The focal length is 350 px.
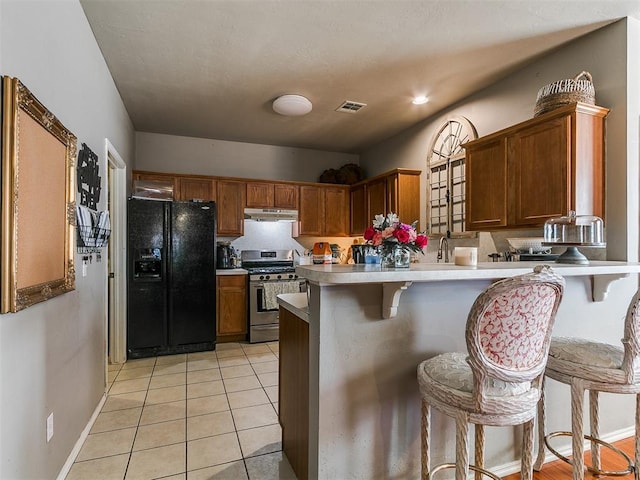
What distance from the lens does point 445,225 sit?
157 inches

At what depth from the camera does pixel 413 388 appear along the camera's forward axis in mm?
1854

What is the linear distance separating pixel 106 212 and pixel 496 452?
317cm

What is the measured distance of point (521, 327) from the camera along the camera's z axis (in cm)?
140

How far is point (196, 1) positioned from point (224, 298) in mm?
3290

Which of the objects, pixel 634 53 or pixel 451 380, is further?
pixel 634 53

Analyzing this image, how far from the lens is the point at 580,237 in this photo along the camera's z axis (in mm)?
2295

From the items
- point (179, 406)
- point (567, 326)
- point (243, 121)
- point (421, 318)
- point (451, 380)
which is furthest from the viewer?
point (243, 121)

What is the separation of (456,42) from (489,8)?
0.39 m

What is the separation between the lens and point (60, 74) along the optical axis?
193cm

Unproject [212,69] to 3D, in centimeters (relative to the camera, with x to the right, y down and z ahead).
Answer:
(-95, -150, 312)

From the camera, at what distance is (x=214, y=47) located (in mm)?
2773

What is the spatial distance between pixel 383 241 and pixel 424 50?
1.91 m

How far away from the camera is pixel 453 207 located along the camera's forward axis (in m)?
3.89

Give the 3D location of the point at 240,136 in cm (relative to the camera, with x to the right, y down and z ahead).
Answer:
(-114, -149, 510)

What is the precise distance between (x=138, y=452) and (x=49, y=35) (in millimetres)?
2407

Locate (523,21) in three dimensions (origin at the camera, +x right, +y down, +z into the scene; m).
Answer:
(1.42, -1.53, 2.48)

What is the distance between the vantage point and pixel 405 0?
2250mm

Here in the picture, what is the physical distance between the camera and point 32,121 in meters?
1.53

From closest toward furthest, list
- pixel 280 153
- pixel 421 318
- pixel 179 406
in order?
pixel 421 318 → pixel 179 406 → pixel 280 153

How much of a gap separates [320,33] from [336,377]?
2362 millimetres

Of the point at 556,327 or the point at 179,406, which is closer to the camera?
the point at 556,327
